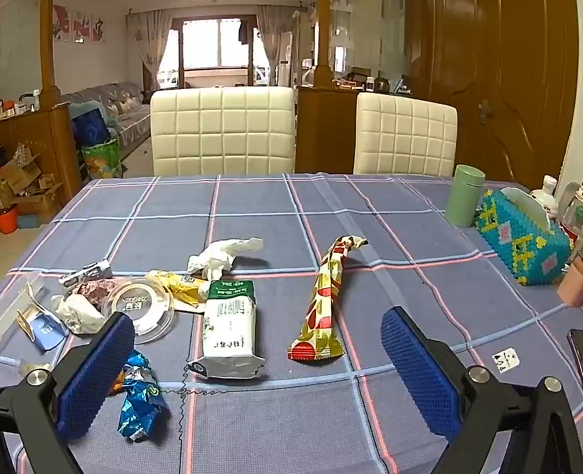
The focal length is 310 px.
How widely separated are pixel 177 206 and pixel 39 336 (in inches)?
13.93

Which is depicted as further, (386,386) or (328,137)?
(328,137)

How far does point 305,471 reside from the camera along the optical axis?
19.0 cm

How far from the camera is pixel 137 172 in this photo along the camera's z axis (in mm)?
2753

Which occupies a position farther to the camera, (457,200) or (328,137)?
(328,137)

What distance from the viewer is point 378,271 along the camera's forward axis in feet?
1.384

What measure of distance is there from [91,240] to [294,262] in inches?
13.09

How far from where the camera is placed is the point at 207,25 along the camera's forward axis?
178.98 inches

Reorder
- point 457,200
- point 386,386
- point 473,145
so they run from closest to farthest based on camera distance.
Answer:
point 386,386
point 457,200
point 473,145

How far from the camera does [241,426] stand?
0.221 meters

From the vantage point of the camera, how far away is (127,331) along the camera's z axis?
9.7cm

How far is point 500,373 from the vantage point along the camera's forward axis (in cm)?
26.5

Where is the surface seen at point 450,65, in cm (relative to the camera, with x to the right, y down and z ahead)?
(109.5, -110.5, 161.1)

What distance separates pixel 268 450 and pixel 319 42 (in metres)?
2.201

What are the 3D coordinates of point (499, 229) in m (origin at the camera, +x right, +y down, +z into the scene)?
(0.385, -0.010, 0.471)

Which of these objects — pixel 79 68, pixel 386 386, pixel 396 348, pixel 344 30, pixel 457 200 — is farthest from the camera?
pixel 79 68

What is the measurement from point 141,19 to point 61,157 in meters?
4.273

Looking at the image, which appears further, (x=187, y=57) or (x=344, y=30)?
(x=187, y=57)

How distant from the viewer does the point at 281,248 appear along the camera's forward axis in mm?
456

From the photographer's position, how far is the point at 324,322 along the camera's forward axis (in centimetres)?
29.0

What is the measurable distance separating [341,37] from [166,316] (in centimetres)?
258.5

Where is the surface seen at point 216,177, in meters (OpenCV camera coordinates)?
(-0.170, -0.136, 0.680)

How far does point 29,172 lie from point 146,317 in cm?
229.7
